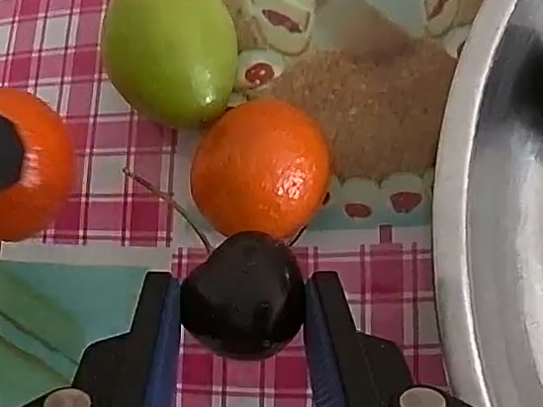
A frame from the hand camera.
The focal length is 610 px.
which one is shorter in length in real life, the green fruit at [170, 47] or the dark cherry?
[A] the green fruit
[B] the dark cherry
Answer: B
In the image, should the dark cherry move up or down to reach the metal bowl at [494, 68]?
[A] down
[B] up
Answer: B
From the green fruit at [170, 47], in which camera directions and by how much does the dark cherry at [242, 295] lie? Left/right, up/down, forward/back please.
[A] right by 1.8 cm, down by 5.4 cm and back by 4.0 cm
[B] right by 1.8 cm, up by 5.4 cm and back by 4.0 cm
Answer: A
Which side of the image would the metal bowl at [494, 68] move toward on its way to the green fruit at [170, 47], the left or the right?
[A] right
[B] left
Answer: B
